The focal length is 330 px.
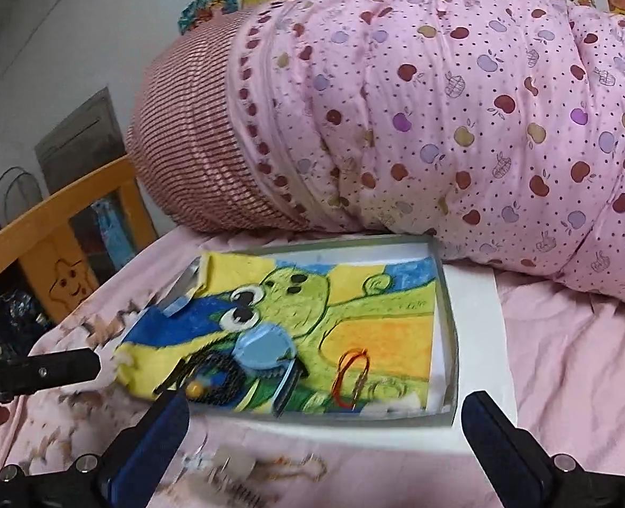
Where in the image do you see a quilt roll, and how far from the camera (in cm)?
[517,132], 24.0 cm

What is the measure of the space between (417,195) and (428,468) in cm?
26.4

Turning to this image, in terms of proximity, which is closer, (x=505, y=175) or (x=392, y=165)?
(x=505, y=175)

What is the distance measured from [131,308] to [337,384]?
371mm

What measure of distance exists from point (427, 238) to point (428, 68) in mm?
209

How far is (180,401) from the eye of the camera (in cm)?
9.6

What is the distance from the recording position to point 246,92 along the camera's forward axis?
14.31 inches

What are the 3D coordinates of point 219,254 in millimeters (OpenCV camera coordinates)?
(-137, -2, 474)

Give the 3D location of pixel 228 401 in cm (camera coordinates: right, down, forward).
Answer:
(-8.2, 13.8, 28.2)

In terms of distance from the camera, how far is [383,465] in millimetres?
205

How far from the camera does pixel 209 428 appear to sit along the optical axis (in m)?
0.26

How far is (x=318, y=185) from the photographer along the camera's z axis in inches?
15.84

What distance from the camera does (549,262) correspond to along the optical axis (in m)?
0.28

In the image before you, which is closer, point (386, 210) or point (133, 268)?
point (386, 210)

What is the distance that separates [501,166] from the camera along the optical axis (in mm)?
262

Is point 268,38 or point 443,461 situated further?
point 268,38

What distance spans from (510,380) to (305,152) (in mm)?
324

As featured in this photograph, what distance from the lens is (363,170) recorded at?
35.5cm
